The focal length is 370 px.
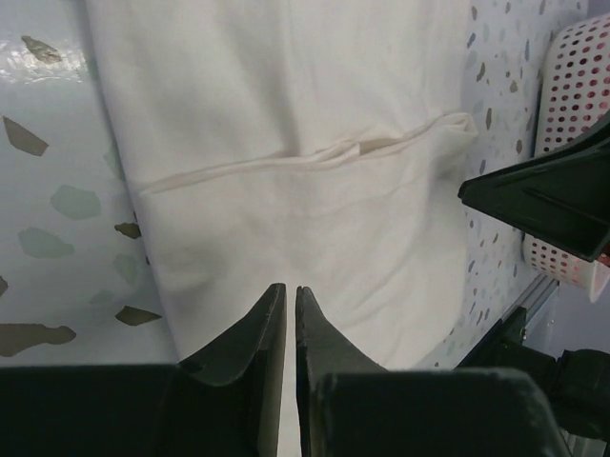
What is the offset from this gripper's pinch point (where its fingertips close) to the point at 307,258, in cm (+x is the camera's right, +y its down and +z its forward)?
(0.6, -1.0, 5.8)

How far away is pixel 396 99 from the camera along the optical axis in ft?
0.80

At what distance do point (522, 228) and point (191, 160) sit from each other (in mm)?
203

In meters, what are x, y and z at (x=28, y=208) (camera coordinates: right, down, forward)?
(-0.094, -0.008, 0.122)

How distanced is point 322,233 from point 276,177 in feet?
0.15

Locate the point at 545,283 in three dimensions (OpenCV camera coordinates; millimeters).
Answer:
(394, 87, 618)

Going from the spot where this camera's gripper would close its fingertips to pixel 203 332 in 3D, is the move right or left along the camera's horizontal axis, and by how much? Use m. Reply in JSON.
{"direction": "left", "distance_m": 0.042}

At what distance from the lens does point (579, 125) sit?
39.5 cm

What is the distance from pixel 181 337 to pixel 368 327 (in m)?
0.14

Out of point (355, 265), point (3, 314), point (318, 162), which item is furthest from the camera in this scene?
point (355, 265)

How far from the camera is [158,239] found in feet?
0.48

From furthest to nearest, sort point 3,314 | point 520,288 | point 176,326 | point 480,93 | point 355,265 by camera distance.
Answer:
point 520,288
point 480,93
point 355,265
point 176,326
point 3,314

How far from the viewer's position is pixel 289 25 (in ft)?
0.57

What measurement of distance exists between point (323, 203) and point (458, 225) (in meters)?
0.19

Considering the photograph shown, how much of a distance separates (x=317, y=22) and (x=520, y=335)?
0.53 m

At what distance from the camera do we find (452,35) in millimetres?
278

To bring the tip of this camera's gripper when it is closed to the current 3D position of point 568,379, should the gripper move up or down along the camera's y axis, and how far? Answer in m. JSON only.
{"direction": "down", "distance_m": 0.137}

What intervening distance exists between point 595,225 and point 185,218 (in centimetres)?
22.9

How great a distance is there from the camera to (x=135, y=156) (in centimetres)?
14.2

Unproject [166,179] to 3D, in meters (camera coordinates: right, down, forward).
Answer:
(-0.059, -0.021, 0.150)

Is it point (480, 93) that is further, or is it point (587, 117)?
point (587, 117)

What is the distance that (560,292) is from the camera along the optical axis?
68.3cm

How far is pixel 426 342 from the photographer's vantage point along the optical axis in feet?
1.09

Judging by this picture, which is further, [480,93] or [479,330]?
[479,330]

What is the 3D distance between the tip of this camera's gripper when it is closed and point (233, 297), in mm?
43

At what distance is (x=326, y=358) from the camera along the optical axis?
0.08 m
